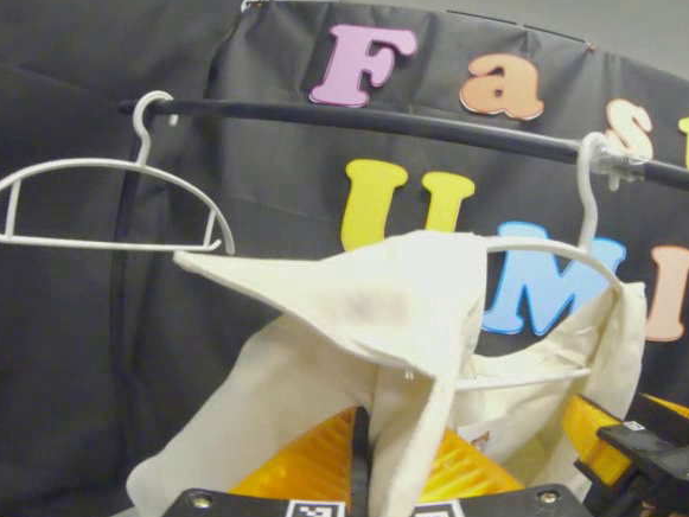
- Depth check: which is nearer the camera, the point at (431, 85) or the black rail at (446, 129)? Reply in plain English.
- That would be the black rail at (446, 129).
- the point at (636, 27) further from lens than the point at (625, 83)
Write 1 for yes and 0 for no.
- 1
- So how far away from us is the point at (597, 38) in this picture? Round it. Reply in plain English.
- I'd estimate 176 centimetres.
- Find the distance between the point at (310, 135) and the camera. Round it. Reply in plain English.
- I'd estimate 103 centimetres.
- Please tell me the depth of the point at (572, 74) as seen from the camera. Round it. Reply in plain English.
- Roughly 90 centimetres from the viewpoint.
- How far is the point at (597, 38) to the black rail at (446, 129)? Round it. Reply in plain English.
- Looks like 273 centimetres.
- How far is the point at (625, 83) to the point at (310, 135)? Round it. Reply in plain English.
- Straight line: 106 centimetres.
